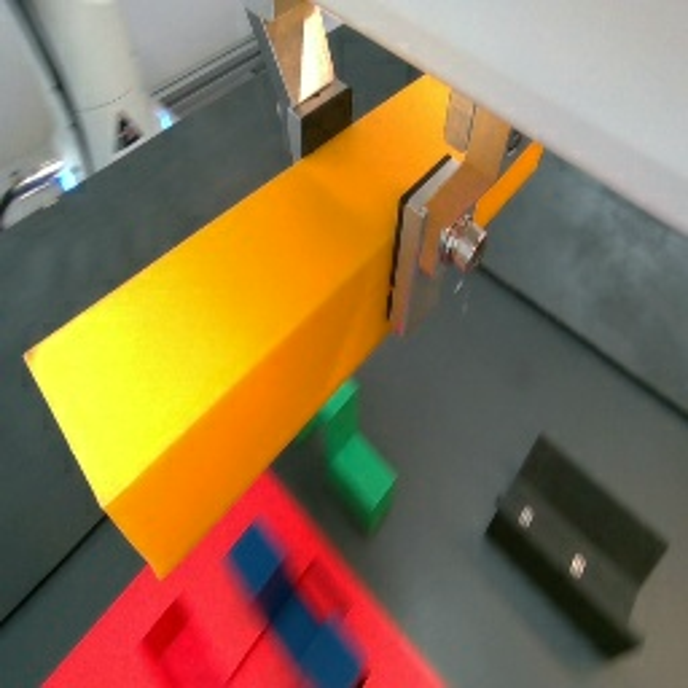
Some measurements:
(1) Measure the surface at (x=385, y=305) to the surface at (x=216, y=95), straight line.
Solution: About 83.3 centimetres
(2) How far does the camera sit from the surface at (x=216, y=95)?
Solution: About 84.6 centimetres
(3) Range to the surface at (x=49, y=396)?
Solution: About 9.7 centimetres
